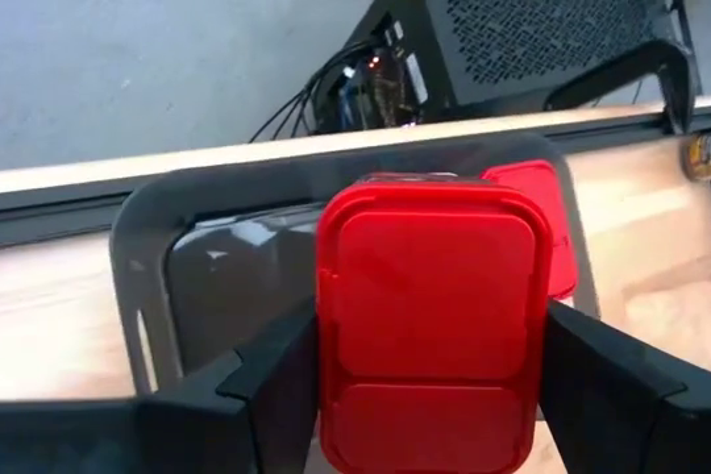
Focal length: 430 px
**Question:** How far is the red-topped spice tin @ (428, 316) from my fingertips?
**Answer:** 27 mm in a straight line.

